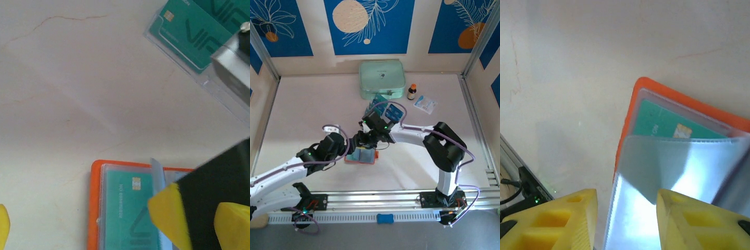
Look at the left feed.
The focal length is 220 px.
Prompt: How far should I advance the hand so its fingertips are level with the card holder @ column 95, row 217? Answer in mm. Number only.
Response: 65

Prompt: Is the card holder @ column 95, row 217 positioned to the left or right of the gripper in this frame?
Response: left

